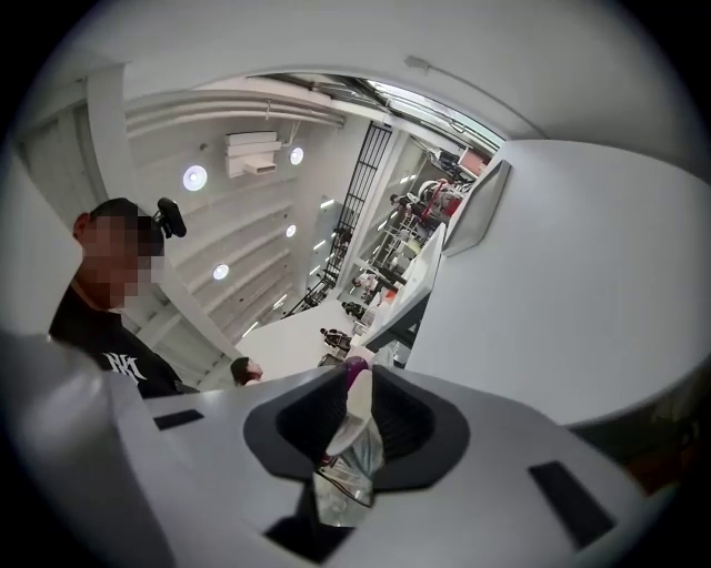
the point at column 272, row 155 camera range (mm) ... 3850
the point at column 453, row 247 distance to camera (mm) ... 552
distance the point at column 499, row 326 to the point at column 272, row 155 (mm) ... 5970
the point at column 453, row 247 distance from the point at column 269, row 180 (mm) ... 5845
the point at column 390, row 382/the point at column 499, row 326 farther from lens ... point at column 499, row 326
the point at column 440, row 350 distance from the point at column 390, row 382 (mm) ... 316
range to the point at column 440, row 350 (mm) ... 331
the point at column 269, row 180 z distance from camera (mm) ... 4353
